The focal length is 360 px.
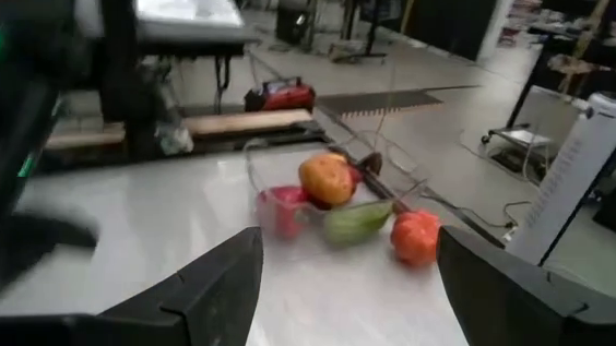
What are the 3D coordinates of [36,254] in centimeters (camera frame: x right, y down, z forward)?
(-20.5, 6.2, 26.8)

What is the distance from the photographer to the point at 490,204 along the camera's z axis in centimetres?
246.5

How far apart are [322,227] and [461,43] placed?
21.231ft

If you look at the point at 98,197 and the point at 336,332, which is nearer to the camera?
the point at 336,332

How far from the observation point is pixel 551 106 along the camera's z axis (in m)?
3.47

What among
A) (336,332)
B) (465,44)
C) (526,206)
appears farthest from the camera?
(465,44)

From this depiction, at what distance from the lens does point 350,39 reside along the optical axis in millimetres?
5762

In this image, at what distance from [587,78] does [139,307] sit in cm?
382.0

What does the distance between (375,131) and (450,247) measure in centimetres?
330.1

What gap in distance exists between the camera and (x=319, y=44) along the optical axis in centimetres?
574.4

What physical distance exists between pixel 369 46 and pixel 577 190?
4.68 m

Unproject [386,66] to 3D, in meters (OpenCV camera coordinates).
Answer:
(1.195, -1.631, 5.425)

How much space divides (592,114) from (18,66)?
1671 millimetres

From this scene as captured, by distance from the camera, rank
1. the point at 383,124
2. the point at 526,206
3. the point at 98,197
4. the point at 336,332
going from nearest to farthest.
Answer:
the point at 336,332 → the point at 98,197 → the point at 526,206 → the point at 383,124

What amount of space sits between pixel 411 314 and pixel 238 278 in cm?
41.5

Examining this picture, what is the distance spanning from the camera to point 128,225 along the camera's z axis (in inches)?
20.53

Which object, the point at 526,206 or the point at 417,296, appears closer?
the point at 417,296

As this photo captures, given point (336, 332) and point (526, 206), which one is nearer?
point (336, 332)

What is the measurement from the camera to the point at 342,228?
20.05 inches

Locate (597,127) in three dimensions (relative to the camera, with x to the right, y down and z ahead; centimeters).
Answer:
(110.0, -17.4, 130.9)

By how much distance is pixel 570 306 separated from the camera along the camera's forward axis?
5.9cm

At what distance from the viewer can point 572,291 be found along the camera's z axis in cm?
6.4

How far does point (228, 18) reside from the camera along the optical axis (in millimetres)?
1165
